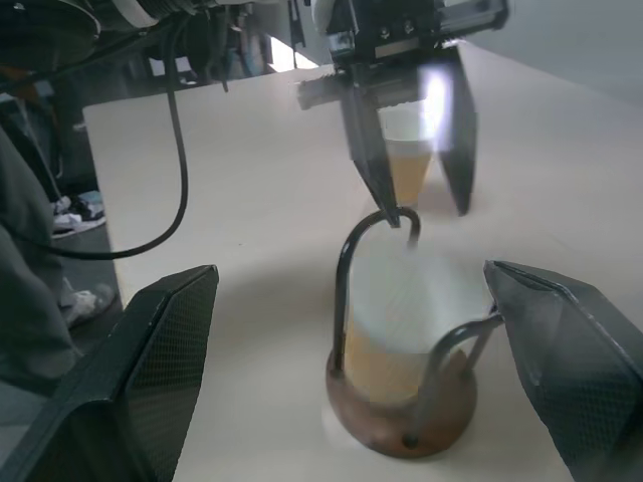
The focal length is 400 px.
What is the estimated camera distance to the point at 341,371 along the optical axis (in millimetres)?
271

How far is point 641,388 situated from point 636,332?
0.012 metres

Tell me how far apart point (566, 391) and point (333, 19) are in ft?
0.565

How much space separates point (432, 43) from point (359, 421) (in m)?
0.221

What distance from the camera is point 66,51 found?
0.250 metres

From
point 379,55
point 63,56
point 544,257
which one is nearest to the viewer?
point 379,55

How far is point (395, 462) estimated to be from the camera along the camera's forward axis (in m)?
0.241

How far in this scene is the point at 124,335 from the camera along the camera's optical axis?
66 millimetres

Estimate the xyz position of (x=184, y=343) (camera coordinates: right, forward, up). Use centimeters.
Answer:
(-2.6, 7.8, -2.0)

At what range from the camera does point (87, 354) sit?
0.063m

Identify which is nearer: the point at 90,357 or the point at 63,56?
the point at 90,357

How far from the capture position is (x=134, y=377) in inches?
2.37

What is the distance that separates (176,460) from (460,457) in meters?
0.223

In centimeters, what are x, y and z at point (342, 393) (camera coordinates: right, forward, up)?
(1.7, 26.8, -10.4)

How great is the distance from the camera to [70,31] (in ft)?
0.796

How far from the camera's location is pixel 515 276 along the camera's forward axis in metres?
0.090

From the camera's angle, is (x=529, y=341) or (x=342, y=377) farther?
(x=342, y=377)

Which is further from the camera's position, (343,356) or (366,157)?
(343,356)

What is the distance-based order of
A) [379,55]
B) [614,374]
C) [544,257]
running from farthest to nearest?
[544,257] > [379,55] > [614,374]

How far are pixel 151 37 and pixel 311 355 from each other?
0.258 meters

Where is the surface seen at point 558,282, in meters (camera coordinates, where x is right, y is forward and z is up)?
(0.048, 0.077, -0.008)

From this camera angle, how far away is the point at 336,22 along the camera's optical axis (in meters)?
0.179

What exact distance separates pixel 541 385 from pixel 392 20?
158 millimetres
